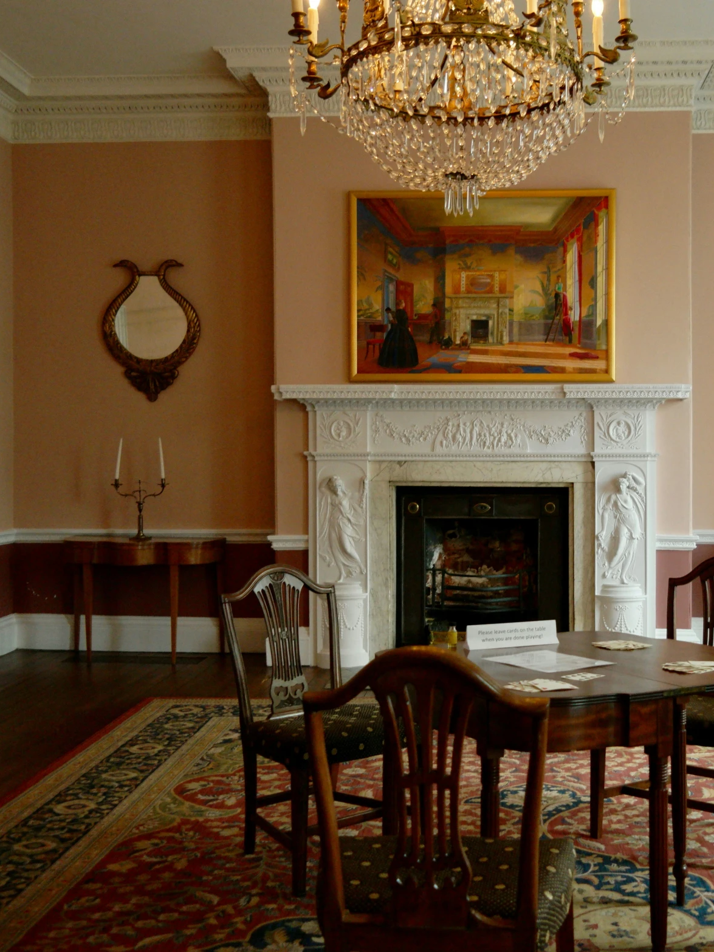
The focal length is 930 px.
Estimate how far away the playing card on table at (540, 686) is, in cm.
251.6
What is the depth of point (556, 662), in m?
2.875
